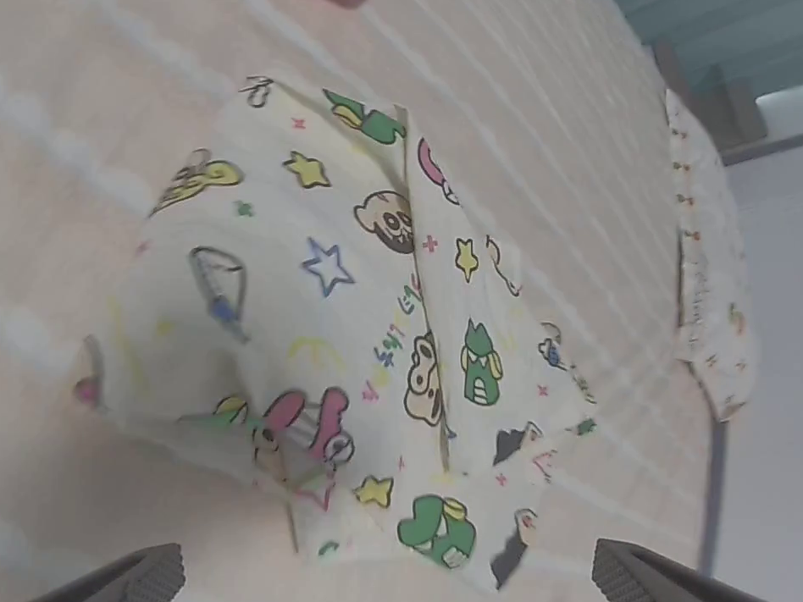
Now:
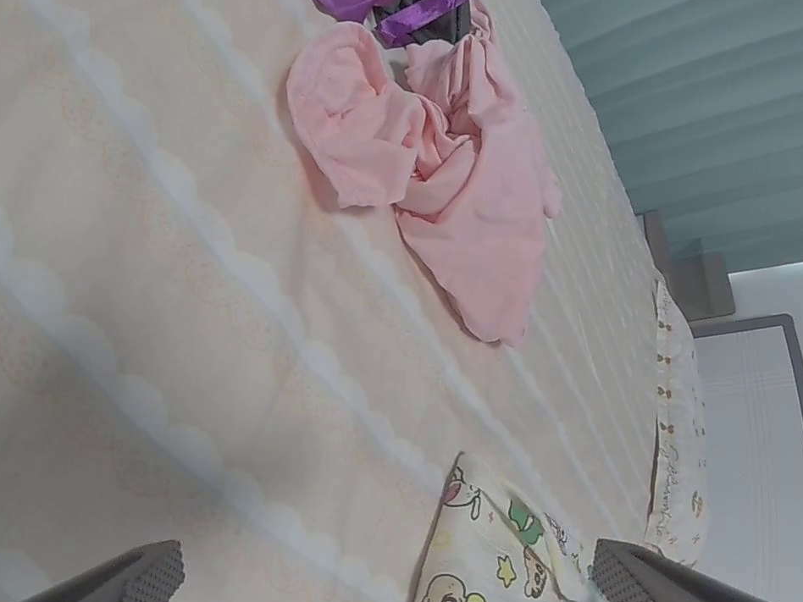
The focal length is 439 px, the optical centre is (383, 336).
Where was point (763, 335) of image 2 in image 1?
[801, 154]
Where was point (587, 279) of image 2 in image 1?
[534, 27]
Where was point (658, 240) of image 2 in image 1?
[670, 67]
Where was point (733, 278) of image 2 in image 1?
[762, 103]
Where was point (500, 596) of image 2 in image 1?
[290, 193]
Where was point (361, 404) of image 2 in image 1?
out of view
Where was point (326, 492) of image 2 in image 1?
[40, 62]
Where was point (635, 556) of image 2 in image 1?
on the gripper
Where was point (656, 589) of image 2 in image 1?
on the gripper
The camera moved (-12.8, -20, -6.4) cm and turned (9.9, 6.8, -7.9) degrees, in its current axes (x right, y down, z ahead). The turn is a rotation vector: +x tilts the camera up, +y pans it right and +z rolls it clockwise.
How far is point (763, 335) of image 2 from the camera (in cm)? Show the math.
In image 1: (801, 154)
Lens distortion: too large to triangulate
Depth ≈ 123.6 cm
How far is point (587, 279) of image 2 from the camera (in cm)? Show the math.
In image 1: (534, 27)
Lens distortion: too large to triangulate
Depth ≈ 62.7 cm
